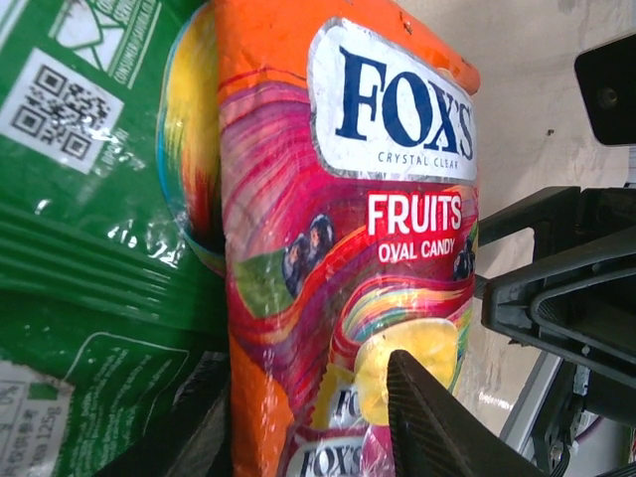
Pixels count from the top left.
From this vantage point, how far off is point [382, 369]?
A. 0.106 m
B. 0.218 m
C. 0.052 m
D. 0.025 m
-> A
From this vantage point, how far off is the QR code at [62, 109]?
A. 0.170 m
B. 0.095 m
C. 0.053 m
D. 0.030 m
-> C
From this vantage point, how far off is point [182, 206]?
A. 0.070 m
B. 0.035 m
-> A
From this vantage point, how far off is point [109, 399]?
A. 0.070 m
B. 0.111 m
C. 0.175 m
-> A
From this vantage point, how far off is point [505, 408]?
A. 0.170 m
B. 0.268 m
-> B
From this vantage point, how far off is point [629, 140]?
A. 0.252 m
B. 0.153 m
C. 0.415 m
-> B
